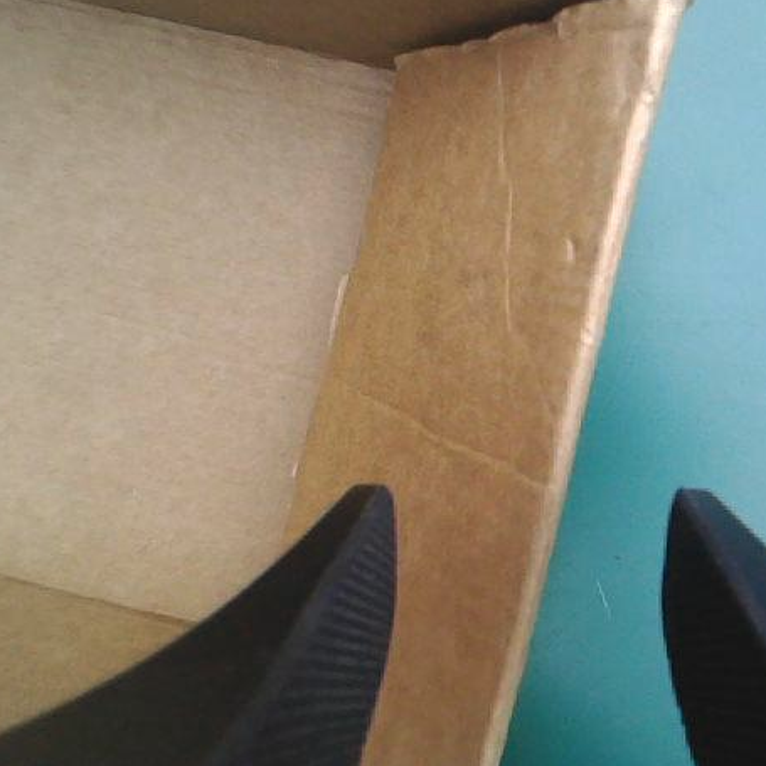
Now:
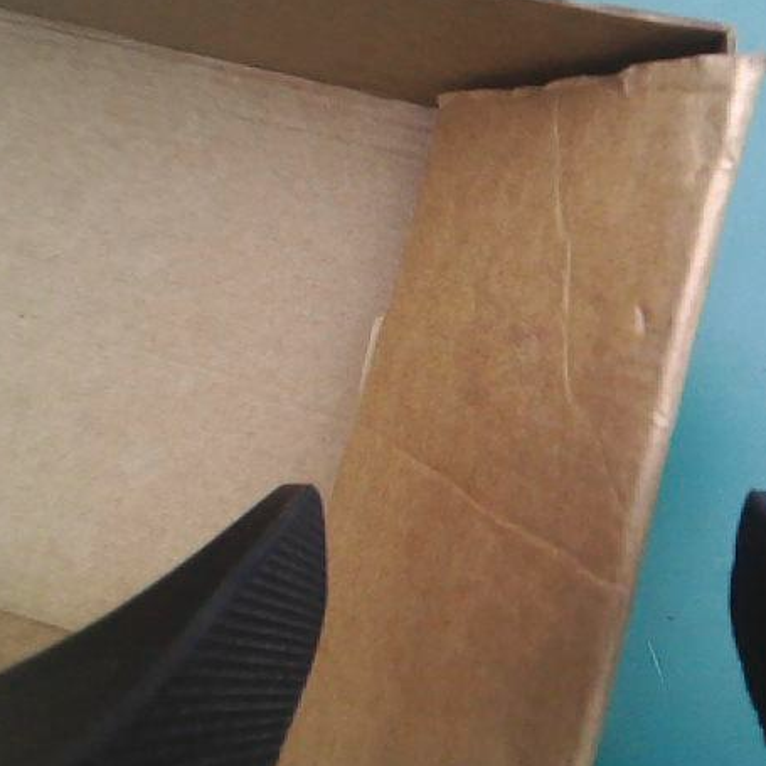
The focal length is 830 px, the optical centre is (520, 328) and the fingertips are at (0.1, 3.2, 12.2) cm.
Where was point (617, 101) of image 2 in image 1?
[552, 46]
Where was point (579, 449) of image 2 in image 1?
[518, 372]
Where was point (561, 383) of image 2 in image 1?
[503, 315]
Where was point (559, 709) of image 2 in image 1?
[499, 597]
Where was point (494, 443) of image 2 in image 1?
[445, 377]
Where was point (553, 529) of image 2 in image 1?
[495, 445]
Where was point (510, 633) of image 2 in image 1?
[458, 539]
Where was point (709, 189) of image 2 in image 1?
[632, 122]
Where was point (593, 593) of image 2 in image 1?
[528, 494]
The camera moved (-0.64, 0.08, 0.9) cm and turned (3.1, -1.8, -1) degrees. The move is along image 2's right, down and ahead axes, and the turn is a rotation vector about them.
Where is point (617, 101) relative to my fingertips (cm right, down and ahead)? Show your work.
Match in image 1: (552, 46)
Lens distortion: small
Without the rotation = (552, 46) rotated by (-3.1, 1.8, 1) degrees = (582, 96)
Disparity in x = 582 - 617 = -35 px
Pixels from centre = 582 - 520 = 62 px
Depth = (focal length · move right - pixels from centre · move ahead) / disparity = (830 · (-0.64) - 62 · 0.9) / (-35) = (-531.2 - 55.8) / (-35) = -587 / (-35) = 16.8 cm
Right of the camera = (x - centre x) · depth / focal length = (617 - 520) · 16.8 / 830 = 2.0 cm
Down from the camera = (y - centre y) · depth / focal length = (101 - 328) · 16.8 / 830 = -4.6 cm
From the fingertips = (right, down, depth) - fingertips = (2.0, -4.6, 16.8) - (0.1, 3.2, 12.2) = (1.9, -7.8, 4.6) cm
Would the fingertips close on that exact spot? no
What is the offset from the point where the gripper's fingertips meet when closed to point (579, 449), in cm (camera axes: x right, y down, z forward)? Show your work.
Match in image 1: (518, 372)
Lens distortion: small
Without the rotation = (518, 372) rotated by (-3.1, 1.8, 1) degrees = (543, 417)
Disparity in x = 543 - 579 = -36 px
Pixels from centre = 543 - 520 = 23 px
Depth = (focal length · move right - pixels from centre · move ahead) / disparity = (830 · (-0.64) - 23 · 0.9) / (-36) = (-531.2 - 20.7) / (-36) = -551.9 / (-36) = 15.3 cm
Right of the camera = (x - centre x) · depth / focal length = (579 - 520) · 15.3 / 830 = 1.1 cm
Down from the camera = (y - centre y) · depth / focal length = (449 - 328) · 15.3 / 830 = 2.2 cm
From the fingertips = (right, down, depth) - fingertips = (1.1, 2.2, 15.3) - (0.1, 3.2, 12.2) = (1.0, -1.0, 3.1) cm
Would the fingertips close on that exact spot? no
